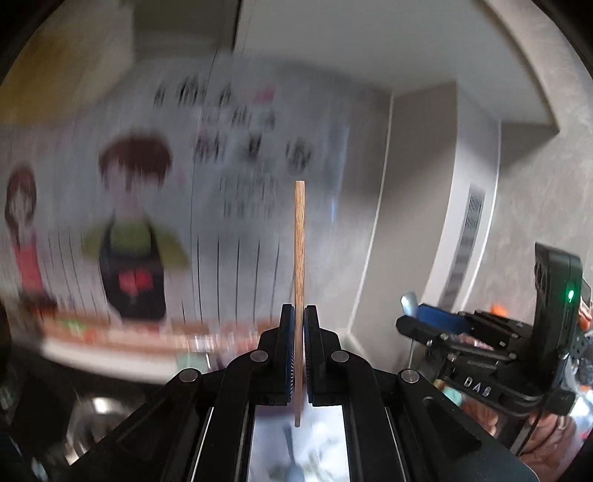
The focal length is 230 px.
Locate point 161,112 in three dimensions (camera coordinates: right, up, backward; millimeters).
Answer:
(-251, 253, -307)

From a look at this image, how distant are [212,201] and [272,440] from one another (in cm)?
47.4

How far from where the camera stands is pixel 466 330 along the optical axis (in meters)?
0.157

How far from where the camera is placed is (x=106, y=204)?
0.326 meters

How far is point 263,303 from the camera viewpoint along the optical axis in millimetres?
503

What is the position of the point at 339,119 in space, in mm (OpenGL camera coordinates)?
(87, 271, -412)

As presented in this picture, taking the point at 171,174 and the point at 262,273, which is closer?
the point at 171,174

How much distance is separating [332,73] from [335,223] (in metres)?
0.333

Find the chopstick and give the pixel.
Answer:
(299,260)

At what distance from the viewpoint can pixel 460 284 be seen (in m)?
0.403

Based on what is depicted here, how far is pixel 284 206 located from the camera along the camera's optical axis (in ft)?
1.453

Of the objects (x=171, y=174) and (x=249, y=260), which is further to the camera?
(x=249, y=260)

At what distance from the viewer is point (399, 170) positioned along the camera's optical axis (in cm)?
43.5

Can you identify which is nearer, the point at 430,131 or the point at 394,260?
the point at 430,131

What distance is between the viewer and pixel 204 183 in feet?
1.252

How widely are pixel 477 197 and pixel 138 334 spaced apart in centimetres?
81.2

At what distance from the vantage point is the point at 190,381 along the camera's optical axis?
6.2 centimetres

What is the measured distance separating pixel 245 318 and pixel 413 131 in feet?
1.815
